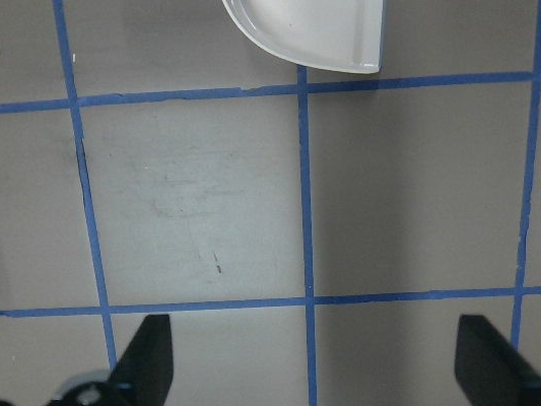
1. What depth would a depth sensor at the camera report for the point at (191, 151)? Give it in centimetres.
50.9
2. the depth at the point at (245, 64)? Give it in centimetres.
49.7
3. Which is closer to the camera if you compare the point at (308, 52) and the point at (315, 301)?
point at (308, 52)
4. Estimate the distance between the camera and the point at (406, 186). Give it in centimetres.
50.6
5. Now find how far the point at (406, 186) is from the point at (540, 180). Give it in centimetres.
14.4
